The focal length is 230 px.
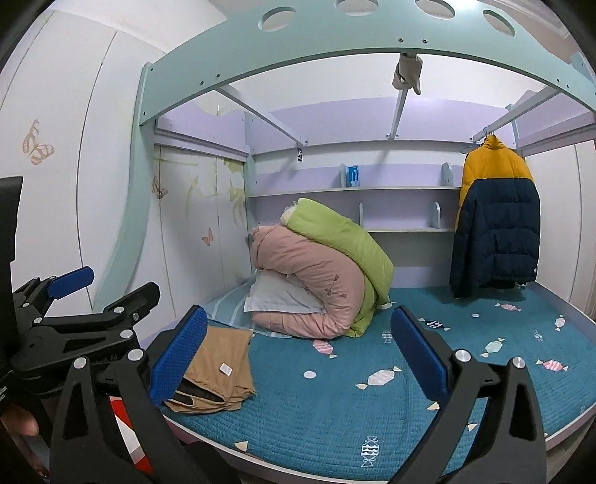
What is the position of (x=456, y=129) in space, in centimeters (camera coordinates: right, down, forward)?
(90.3, -67.5, 100.4)

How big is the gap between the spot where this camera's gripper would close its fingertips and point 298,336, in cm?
78.9

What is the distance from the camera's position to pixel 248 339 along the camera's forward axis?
687mm

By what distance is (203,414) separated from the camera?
452 millimetres

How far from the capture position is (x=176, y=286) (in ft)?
2.951

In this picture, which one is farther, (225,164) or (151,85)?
(225,164)

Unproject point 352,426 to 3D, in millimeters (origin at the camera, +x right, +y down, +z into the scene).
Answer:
(123, 431, 419)

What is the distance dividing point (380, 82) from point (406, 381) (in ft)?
4.890

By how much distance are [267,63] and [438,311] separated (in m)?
1.158

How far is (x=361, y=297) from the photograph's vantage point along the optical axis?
34.33 inches

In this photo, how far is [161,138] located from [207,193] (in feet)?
1.320

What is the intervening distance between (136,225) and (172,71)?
0.553 meters

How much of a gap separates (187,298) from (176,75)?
0.919 metres

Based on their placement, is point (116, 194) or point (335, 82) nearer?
point (116, 194)

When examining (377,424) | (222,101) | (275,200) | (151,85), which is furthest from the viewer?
(275,200)

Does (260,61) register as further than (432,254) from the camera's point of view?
No

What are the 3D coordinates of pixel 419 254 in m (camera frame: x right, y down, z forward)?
(0.677, 0.054, 1.208)

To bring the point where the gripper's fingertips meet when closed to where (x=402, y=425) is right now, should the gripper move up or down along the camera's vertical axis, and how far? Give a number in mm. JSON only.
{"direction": "down", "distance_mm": 391}

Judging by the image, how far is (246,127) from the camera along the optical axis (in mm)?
1324

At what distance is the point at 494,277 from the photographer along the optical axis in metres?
0.834

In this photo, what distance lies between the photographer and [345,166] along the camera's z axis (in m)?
1.224

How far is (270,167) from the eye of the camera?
1423mm

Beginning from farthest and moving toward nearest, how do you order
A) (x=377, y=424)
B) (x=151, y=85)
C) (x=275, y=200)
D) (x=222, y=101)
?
(x=275, y=200) → (x=222, y=101) → (x=151, y=85) → (x=377, y=424)

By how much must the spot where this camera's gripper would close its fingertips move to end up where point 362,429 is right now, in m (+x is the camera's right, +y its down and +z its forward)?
(0.143, 0.394, 0.274)

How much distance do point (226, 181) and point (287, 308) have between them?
77.9 cm

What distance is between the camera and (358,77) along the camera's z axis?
112.1 centimetres

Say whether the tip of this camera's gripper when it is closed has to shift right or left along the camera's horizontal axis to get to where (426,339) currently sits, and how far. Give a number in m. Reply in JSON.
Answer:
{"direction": "right", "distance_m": 0.053}
